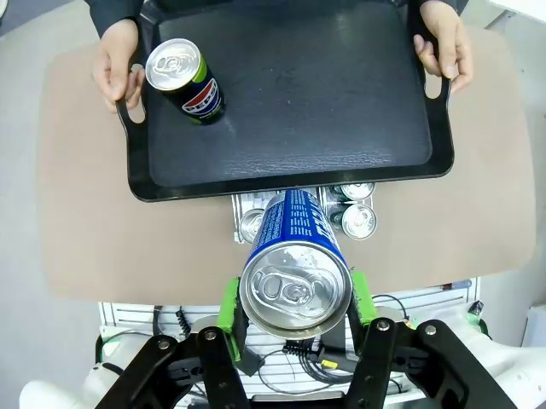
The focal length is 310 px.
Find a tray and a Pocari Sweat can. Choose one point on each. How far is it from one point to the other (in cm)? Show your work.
Tray: at (307, 94), depth ≈ 35.0 cm
Pocari Sweat can: at (295, 273), depth ≈ 12.7 cm
Difference in the image plane ≈ 16.7 cm
Depth difference = 35.0 - 12.7 = 22.3 cm
Straight-line distance = √(difference in the image plane² + depth difference²) = √(16.7² + 22.3²) = 27.9 cm
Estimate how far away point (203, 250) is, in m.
0.572
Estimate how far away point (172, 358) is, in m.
0.097
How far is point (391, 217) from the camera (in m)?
0.564
